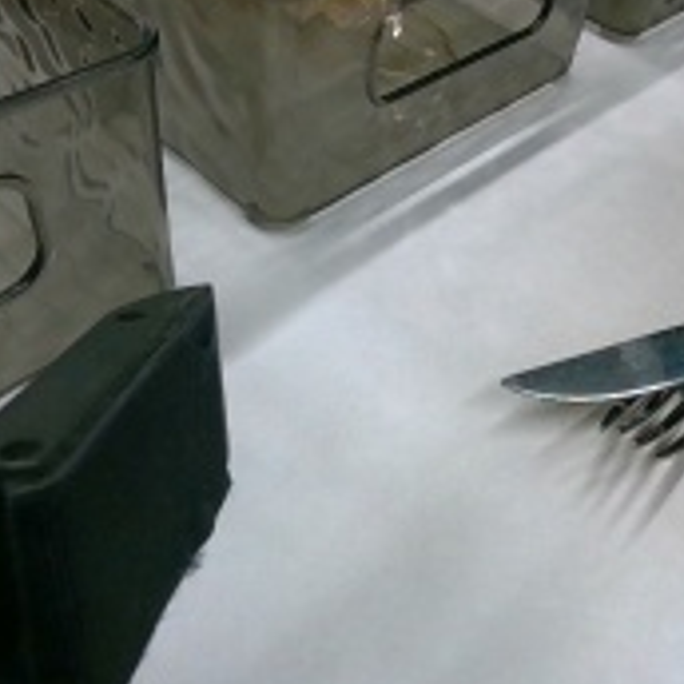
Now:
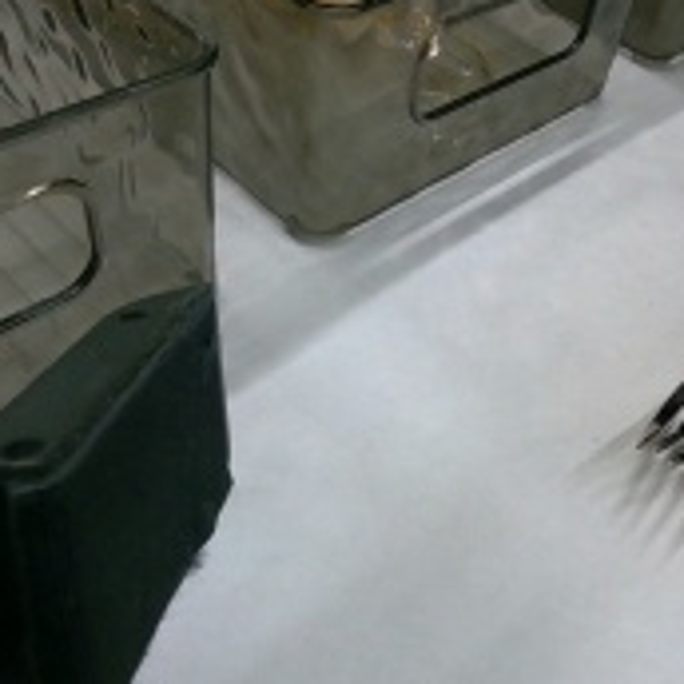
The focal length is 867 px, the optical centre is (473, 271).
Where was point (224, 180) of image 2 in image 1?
[182, 169]
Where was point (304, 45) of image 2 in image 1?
[255, 29]
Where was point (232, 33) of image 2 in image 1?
[182, 18]
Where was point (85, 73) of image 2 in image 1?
[32, 62]
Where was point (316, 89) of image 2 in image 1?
[267, 73]
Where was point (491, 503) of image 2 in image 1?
[454, 489]
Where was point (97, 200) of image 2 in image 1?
[41, 193]
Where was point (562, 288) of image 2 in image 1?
[528, 269]
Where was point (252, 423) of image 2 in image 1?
hidden
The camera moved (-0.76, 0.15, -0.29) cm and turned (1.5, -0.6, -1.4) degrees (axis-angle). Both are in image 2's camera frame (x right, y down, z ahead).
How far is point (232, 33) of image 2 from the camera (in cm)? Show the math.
In image 1: (182, 18)
Lens distortion: small
Without the rotation = (182, 18) rotated by (-1.5, 0.6, 1.4) degrees = (200, 36)
Parallax in x = 200 - 232 = -32 px
Pixels from centre = 200 - 473 = -273 px
Depth = (focal length * move right - pixels from centre * move ahead) / parallax = (867 * (-0.76) - (-273) * (-0.29)) / (-32) = (-658.92 - 79.17) / (-32) = -738.09 / (-32) = 23.1 cm
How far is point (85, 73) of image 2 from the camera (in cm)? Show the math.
In image 1: (32, 62)
Lens distortion: small
Without the rotation = (32, 62) rotated by (-1.5, 0.6, 1.4) degrees = (51, 76)
Parallax in x = 51 - 85 = -34 px
Pixels from centre = 51 - 473 = -422 px
Depth = (focal length * move right - pixels from centre * move ahead) / parallax = (867 * (-0.76) - (-422) * (-0.29)) / (-34) = (-658.92 - 122.38) / (-34) = -781.3 / (-34) = 23.0 cm
